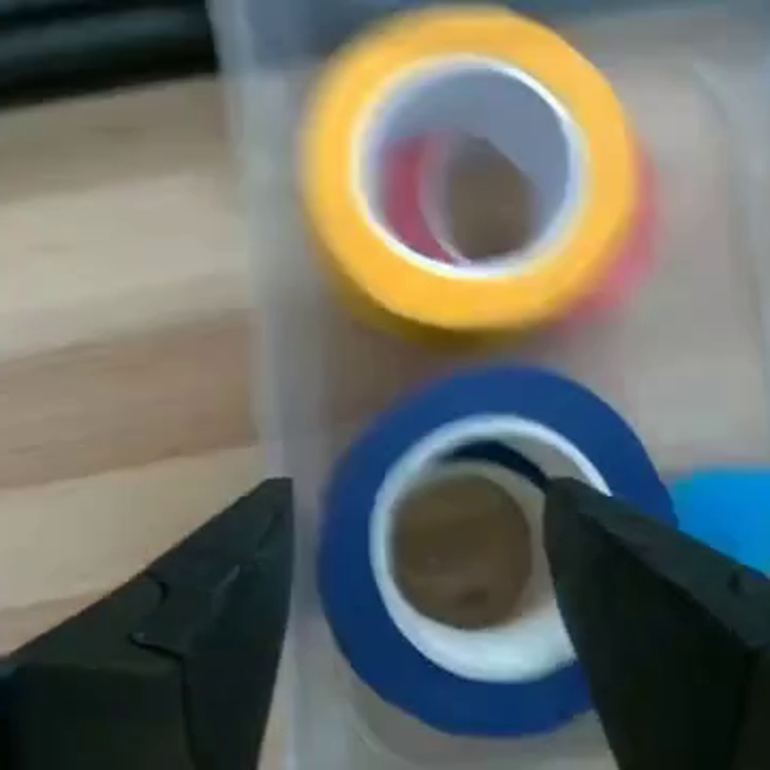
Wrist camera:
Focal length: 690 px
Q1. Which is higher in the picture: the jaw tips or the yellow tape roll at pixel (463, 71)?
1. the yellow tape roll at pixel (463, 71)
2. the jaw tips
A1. 1. the yellow tape roll at pixel (463, 71)

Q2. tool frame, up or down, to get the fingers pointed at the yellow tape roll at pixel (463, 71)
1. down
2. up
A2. 2. up

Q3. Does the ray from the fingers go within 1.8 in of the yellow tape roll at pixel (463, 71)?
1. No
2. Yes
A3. 1. No

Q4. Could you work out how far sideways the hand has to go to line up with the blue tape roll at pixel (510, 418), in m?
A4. right 0.017 m

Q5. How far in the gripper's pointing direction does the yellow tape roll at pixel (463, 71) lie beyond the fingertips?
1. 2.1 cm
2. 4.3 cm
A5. 2. 4.3 cm

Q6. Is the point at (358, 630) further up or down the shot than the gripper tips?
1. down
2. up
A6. 1. down

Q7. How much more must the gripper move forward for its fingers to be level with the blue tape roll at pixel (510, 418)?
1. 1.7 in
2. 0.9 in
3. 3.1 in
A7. 2. 0.9 in

